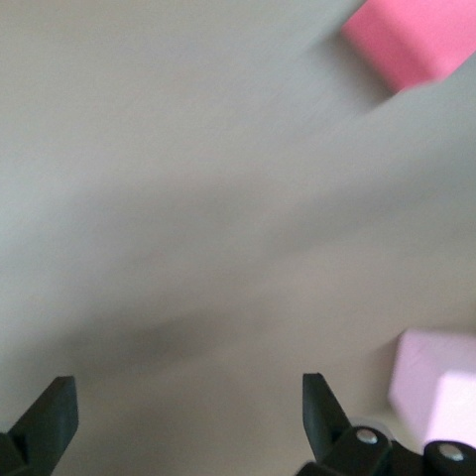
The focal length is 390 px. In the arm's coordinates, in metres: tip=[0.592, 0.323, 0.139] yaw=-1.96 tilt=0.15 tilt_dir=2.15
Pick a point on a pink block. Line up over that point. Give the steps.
Pink block: at (416, 42)
Where the gripper would land: (216, 272)
Error right in the image ≈ 0.113 m
Error up in the image ≈ 0.150 m
Image right, in the arm's axes = (cos(yaw), sin(yaw)) = (cos(-1.96), sin(-1.96)) = (-0.379, -0.925)
Image up, in the arm's axes = (-sin(yaw), cos(yaw)) = (0.925, -0.379)
Move = error right * image right + error up * image up = 0.113 * (-0.379, -0.925) + 0.150 * (0.925, -0.379) = (0.096, -0.161) m
New position = tip + move = (0.592, 0.323) + (0.096, -0.161) = (0.688, 0.162) m
Distance to move = sqrt(0.096^2 + (-0.161)^2) = 0.187 m
Lined up to begin with (within 0.02 m)? 0.187 >= 0.02, so no
